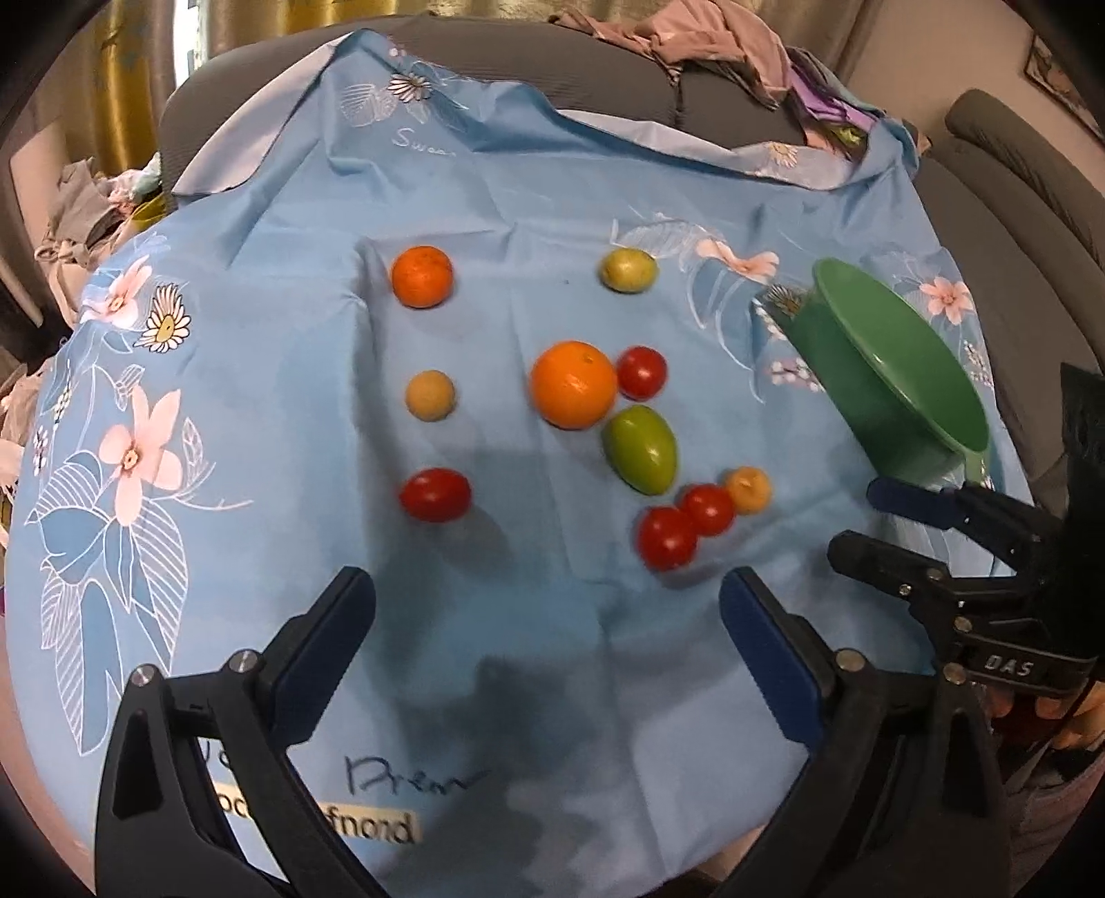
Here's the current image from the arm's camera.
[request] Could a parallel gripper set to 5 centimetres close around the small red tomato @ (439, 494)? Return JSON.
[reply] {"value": true}
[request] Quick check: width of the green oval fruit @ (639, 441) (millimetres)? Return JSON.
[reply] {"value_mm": 34}
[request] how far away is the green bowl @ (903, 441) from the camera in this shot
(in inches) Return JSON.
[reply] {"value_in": 8.0}
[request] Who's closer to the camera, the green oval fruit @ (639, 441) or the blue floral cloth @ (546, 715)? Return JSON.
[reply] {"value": "blue floral cloth"}
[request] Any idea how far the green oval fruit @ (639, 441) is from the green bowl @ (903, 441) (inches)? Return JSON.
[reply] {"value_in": 7.2}
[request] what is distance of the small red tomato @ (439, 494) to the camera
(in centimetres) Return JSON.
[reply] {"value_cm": 17.5}
